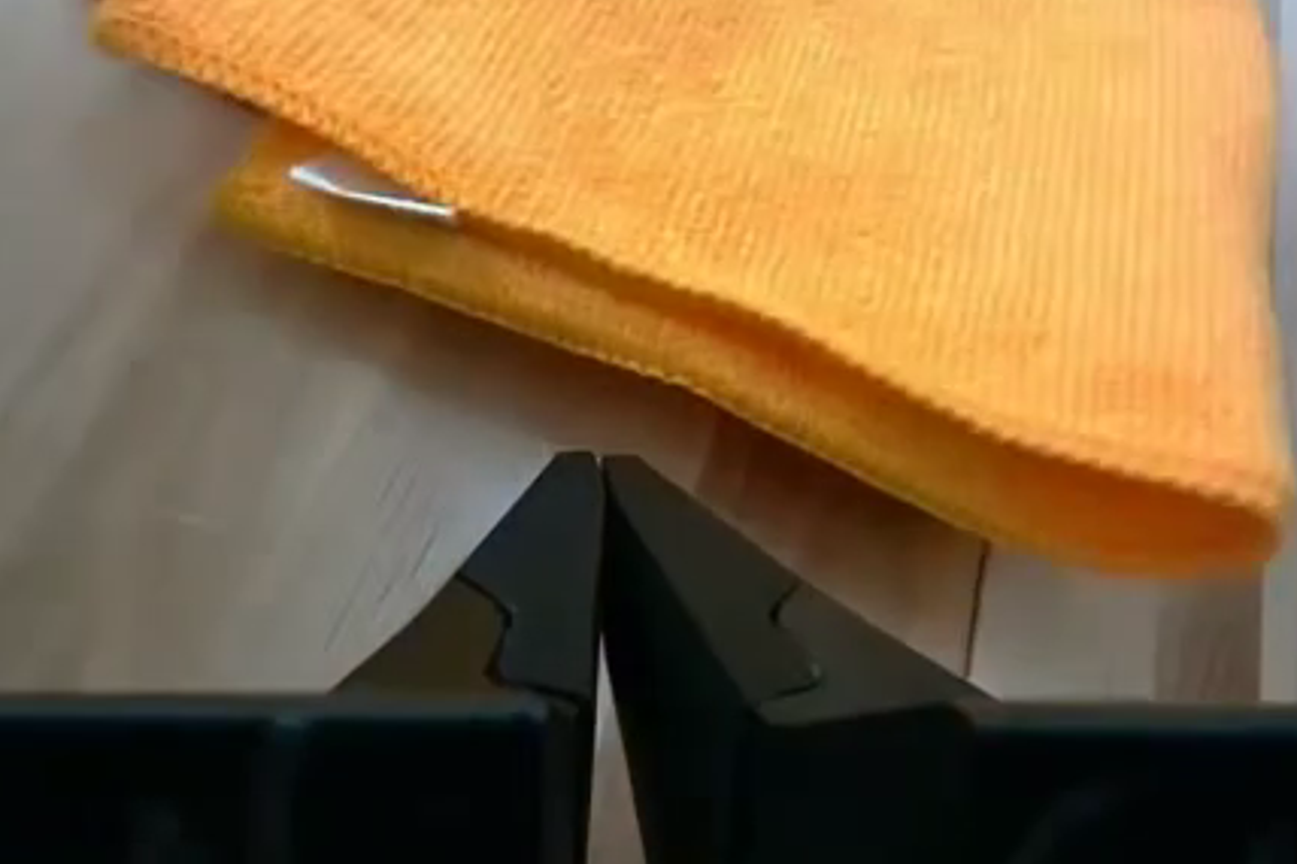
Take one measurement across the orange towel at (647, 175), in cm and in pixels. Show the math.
Physical span ≈ 15.7 cm
Opposite edges: (237, 175), (1268, 175)
Span in pixels = 1268 − 237 = 1031 px
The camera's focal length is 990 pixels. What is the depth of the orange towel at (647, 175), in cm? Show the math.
Depth = focal length × physical span ÷ span in pixels = 990 × 15.7 ÷ 1031 = 15.1 cm
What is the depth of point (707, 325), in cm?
12.9
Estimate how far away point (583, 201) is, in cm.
13.4
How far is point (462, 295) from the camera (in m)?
0.131
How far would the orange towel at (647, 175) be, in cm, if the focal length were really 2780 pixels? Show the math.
Depth = focal length × physical span ÷ span in pixels = 2780 × 15.7 ÷ 1031 = 42.3 cm
